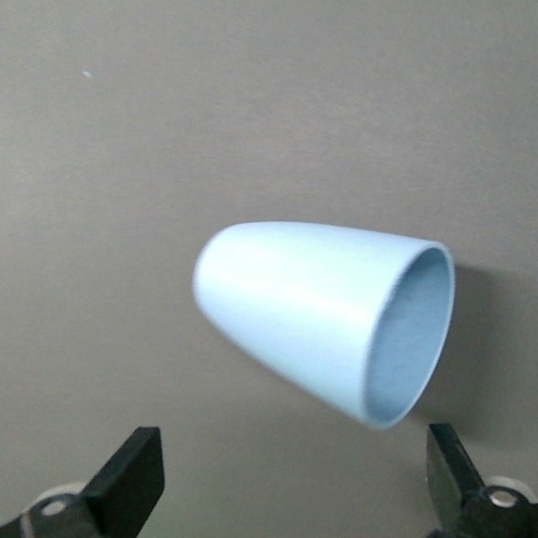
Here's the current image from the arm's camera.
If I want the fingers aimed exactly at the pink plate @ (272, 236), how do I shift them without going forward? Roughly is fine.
This image doesn't seem to have a pink plate in it.
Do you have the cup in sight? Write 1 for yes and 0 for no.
1
